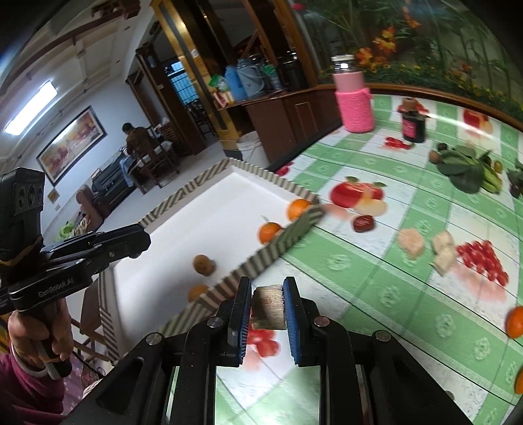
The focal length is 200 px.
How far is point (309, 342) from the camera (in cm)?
7.1
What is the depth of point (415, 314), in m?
0.134
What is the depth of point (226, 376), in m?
0.158
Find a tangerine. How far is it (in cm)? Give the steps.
Position in the image: (298, 205)
Edges: (287, 217), (304, 199)
Size in pixels = √((304 − 287)² + (217 − 199)²) = 25 px
True size ≈ 3.1 cm
Depth = focal length × true size ÷ size in pixels = 200 × 3.1 ÷ 25 = 24.8 cm
